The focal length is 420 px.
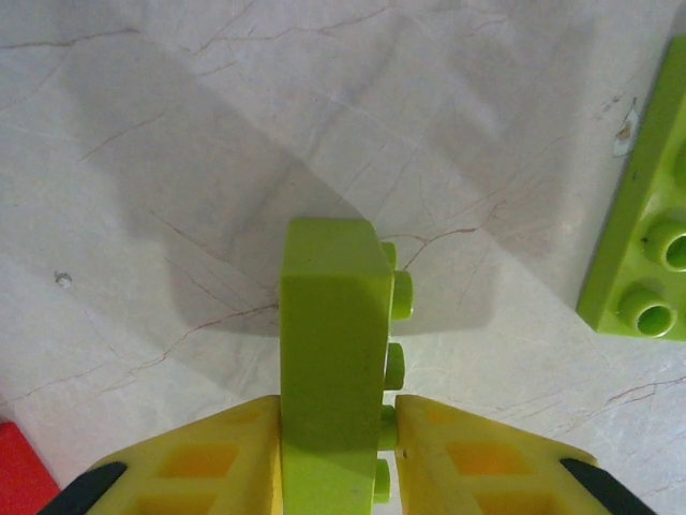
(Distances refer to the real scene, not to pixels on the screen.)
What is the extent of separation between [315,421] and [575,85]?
0.086m

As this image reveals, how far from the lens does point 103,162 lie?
95 millimetres

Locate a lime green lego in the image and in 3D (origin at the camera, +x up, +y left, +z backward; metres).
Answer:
[332, 365], at (-0.019, 0.001, -0.077)

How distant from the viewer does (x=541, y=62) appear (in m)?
0.085

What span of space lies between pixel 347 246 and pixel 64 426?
0.347 ft

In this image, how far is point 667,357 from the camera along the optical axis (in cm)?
11.0

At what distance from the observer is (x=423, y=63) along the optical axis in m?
0.086

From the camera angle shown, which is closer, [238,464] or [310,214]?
[238,464]

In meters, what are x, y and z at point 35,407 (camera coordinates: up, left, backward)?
(-0.043, 0.087, -0.121)

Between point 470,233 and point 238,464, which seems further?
point 470,233

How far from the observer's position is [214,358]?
113mm

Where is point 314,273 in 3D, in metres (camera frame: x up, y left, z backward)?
(-0.002, 0.004, -0.071)

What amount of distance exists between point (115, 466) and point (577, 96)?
0.357 feet

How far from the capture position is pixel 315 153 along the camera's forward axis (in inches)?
3.66

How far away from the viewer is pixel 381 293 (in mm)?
72

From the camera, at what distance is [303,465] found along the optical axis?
8.5 centimetres

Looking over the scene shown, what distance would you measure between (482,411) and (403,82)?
8.9cm

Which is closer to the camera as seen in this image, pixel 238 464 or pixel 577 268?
pixel 238 464
